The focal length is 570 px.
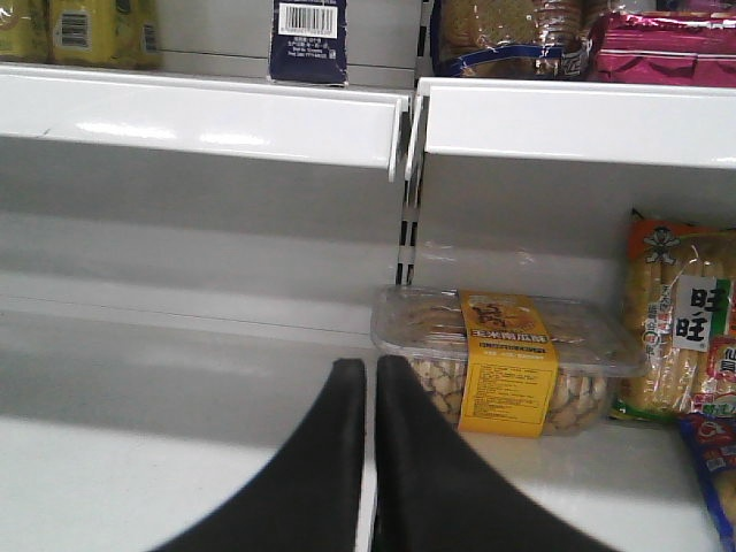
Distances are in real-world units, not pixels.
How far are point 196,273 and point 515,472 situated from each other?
408 mm

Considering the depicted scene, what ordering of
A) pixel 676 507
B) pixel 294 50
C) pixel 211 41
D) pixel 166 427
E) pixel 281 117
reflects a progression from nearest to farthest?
pixel 281 117 → pixel 294 50 → pixel 676 507 → pixel 166 427 → pixel 211 41

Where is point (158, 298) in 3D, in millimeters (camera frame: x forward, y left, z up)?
(681, 249, -49)

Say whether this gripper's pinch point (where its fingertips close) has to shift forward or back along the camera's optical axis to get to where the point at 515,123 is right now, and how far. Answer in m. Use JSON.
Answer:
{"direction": "forward", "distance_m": 0.110}

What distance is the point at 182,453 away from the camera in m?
0.476

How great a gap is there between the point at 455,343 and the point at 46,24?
43.1 cm

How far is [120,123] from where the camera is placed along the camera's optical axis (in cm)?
25.7

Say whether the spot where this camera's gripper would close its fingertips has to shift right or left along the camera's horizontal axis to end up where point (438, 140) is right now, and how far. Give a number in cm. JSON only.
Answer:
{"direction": "right", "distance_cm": 2.9}

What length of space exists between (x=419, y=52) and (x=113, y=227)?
39.5 cm

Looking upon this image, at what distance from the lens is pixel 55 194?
0.656 m

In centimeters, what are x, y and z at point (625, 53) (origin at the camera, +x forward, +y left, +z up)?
(30.9, -13.9, 11.0)

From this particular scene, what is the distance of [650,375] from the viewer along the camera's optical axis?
54.1 centimetres

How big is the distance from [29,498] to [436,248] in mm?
425

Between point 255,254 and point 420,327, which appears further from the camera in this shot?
point 255,254

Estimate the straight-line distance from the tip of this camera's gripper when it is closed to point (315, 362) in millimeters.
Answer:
523

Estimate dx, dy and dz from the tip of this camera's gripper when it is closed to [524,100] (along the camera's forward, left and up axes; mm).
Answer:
(110, -63, 93)

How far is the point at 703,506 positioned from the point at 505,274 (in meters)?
0.272

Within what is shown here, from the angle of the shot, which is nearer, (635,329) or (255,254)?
(635,329)

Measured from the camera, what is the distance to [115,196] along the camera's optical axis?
64.9 centimetres

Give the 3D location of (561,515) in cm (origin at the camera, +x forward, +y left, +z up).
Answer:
(43.4, -14.7, -19.6)

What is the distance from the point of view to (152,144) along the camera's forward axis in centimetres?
25.5

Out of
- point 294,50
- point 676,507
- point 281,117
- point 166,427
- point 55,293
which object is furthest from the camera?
point 55,293

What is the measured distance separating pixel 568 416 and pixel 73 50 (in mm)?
523

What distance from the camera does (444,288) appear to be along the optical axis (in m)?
0.634

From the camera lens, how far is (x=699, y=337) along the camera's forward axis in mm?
539

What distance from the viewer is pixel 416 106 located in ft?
0.796

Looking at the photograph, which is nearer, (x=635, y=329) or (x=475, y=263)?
(x=635, y=329)
